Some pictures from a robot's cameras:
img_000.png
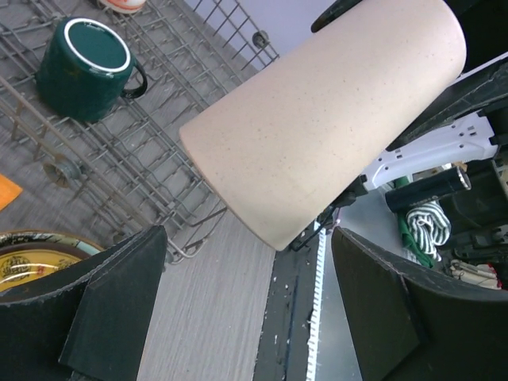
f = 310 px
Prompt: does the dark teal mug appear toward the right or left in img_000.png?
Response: left

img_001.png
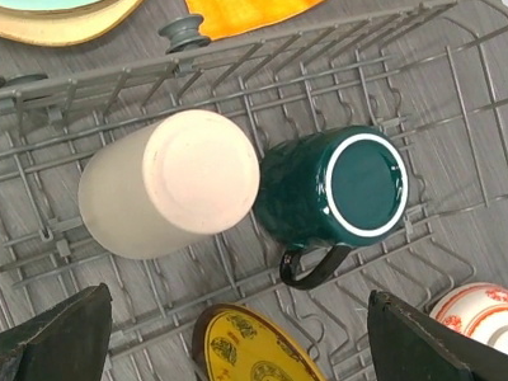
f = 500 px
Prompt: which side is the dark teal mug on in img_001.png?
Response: right

